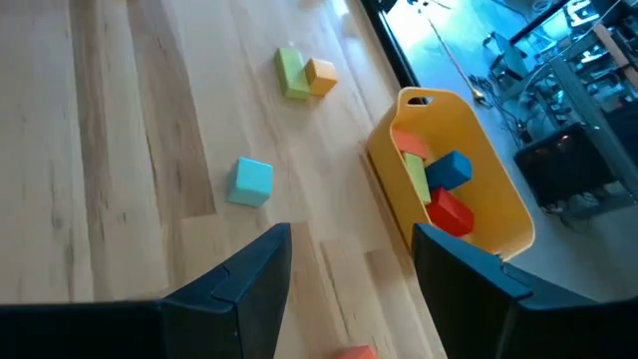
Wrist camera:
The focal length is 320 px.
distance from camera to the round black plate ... not in this picture
camera-to-teal block distance ... 0.260 m
